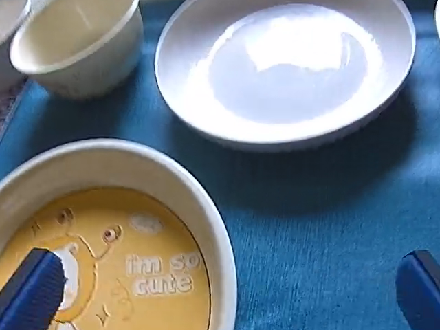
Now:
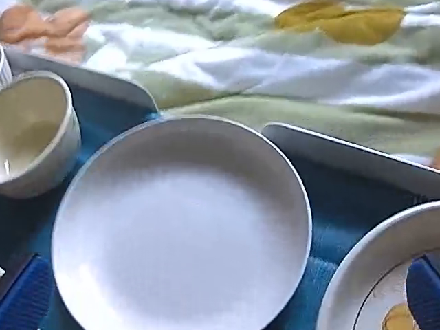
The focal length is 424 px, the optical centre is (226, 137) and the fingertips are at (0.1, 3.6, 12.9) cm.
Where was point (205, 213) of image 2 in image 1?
[301, 36]
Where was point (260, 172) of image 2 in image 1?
out of view
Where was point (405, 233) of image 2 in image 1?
out of view
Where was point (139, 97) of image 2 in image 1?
out of view
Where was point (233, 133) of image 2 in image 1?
out of view
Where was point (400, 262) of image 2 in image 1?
out of view
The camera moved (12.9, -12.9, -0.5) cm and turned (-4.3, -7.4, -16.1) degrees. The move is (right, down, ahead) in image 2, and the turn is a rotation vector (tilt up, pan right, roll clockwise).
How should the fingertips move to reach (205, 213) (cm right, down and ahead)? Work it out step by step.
Same point in image 1: (301, 36)
Lens distortion: small
Without the rotation = (301, 36) rotated by (4.3, 7.4, 16.1) degrees = (392, 32)
Disparity in x = 392 - 205 = 187 px
Pixels from centre = 392 - 226 = 166 px
Depth = (focal length × move right - pixels from centre × move ahead) / disparity = (424 × 12.9 - 166 × (-0.5)) / 187 = (5469.6 - (-83)) / 187 = 5552.6 / 187 = 29.7 cm
Right of the camera = (x - centre x) × depth / focal length = (205 - 226) × 29.7 / 424 = -1.5 cm
Down from the camera = (y - centre y) × depth / focal length = (213 - 137) × 29.7 / 424 = 5.3 cm
Offset = (right, down, depth) - fingertips = (-1.5, 5.3, 29.7) - (0.1, 3.6, 12.9) = (-1.6, 1.7, 16.8) cm
Between the fingers? no
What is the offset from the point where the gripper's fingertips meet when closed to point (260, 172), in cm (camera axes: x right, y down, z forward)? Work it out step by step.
Same point in image 1: out of view, so can't triangulate
Depth by eye ≈ 29.2 cm
Right of the camera = (x - centre x) × depth / focal length = (260 - 226) × 29.2 / 424 = 2.3 cm
Down from the camera = (y - centre y) × depth / focal length = (172 - 137) × 29.2 / 424 = 2.4 cm
Offset = (right, down, depth) - fingertips = (2.3, 2.4, 29.2) - (0.1, 3.6, 12.9) = (2.2, -1.2, 16.3) cm
Between the fingers? no
